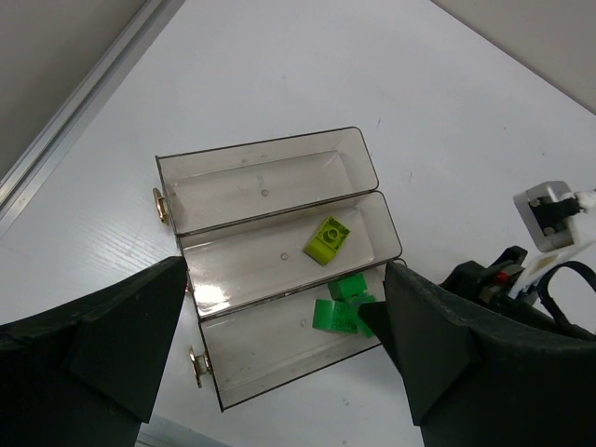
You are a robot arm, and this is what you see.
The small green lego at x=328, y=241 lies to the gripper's right.
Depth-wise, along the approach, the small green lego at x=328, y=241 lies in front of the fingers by 17.4cm.
